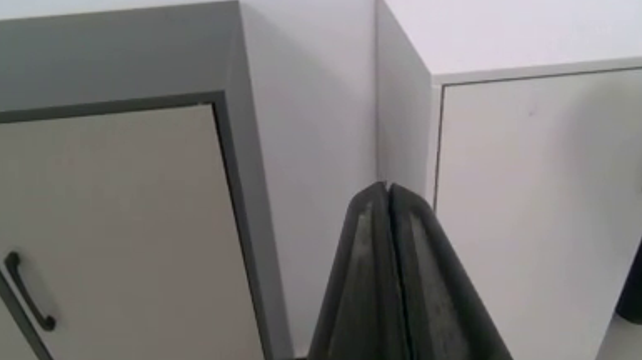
From where this photo was taken, how far away is the closed door at (544, 219) in cm? Round it. Number only. It may not be in the frame, in which case answer unknown. 61
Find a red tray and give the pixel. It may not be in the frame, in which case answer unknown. unknown
